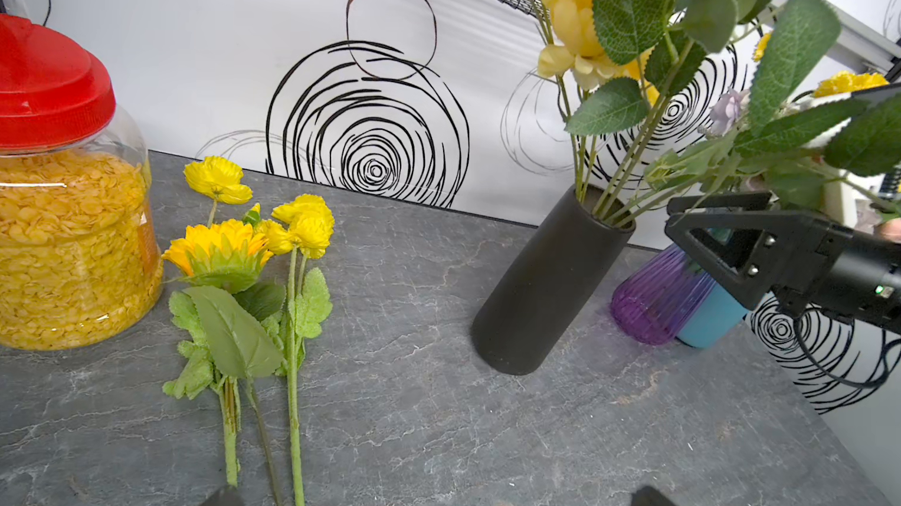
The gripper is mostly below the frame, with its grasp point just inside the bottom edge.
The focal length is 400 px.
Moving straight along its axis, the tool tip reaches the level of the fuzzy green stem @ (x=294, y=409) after 20.2 cm.
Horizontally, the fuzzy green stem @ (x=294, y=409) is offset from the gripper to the left.
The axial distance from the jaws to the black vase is 27.5 cm.
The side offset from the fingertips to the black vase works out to 10.8 cm right.
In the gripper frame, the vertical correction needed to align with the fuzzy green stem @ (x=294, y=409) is 17.2 cm down.
